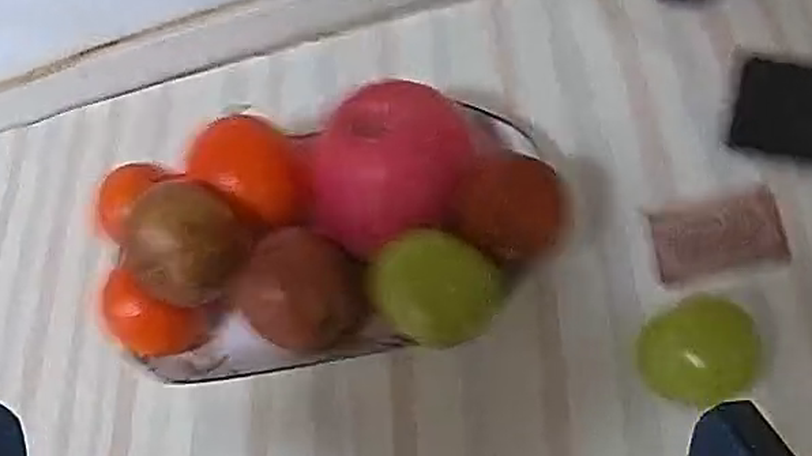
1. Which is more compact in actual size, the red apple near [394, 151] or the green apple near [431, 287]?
green apple
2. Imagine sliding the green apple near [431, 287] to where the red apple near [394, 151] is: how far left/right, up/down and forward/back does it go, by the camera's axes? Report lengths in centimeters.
1.5 left / 6.3 up / 3.8 forward
